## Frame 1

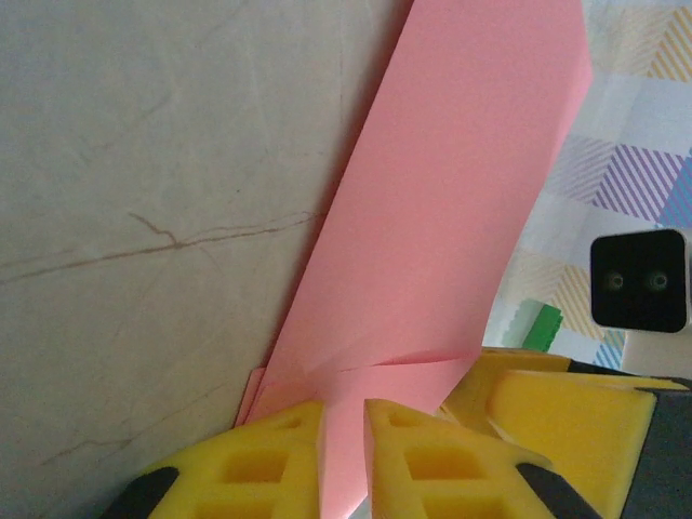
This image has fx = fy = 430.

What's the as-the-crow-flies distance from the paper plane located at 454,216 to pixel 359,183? ~4.2cm
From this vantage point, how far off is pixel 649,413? ~10.7cm
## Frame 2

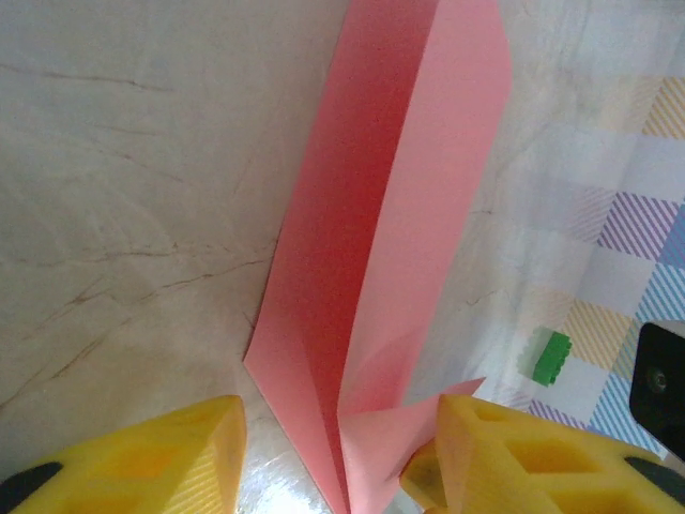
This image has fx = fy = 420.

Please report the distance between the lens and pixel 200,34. ~6.4cm
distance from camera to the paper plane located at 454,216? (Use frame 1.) ~11.4cm
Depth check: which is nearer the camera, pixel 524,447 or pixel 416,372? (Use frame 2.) Pixel 524,447
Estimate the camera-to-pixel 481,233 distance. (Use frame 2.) ~19.5cm
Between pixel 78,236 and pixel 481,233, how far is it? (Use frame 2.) ~17.0cm
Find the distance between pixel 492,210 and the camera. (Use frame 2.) ~19.6cm
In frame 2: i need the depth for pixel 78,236 ~6.0cm
